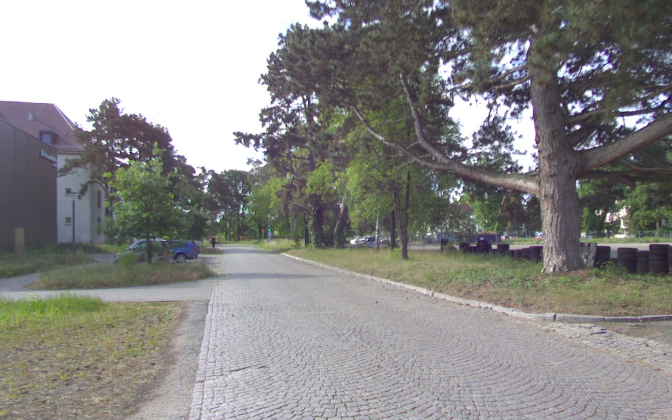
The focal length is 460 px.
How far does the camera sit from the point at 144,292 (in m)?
13.1

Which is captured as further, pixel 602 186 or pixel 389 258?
pixel 389 258

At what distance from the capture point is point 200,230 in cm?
5151

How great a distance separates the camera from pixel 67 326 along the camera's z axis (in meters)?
8.08

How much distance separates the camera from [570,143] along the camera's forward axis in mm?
11884

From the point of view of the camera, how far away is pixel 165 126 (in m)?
58.8

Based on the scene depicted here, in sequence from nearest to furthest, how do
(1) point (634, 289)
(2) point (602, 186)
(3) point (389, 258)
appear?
(1) point (634, 289), (2) point (602, 186), (3) point (389, 258)

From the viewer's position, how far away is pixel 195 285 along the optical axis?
15.1m

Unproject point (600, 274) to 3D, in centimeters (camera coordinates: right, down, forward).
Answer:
(627, 148, 1061)

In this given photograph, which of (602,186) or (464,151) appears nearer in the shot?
(602,186)

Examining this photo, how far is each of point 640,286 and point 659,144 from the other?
6622mm

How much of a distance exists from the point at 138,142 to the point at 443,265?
4949 cm

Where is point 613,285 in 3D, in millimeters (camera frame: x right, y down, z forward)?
(5856, 1533, 9408)

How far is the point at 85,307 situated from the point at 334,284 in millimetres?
6680

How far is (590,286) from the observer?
9304mm

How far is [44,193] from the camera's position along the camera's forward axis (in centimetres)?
4436

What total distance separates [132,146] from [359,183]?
49.3 m

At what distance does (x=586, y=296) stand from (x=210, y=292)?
955 centimetres

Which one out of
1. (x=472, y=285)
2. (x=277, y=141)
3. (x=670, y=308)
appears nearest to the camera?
(x=670, y=308)

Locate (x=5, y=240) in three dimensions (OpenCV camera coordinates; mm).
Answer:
(-24728, 2229, 36355)

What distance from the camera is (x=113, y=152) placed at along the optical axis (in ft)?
179

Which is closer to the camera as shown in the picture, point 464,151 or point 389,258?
point 464,151

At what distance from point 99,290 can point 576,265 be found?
1305 centimetres
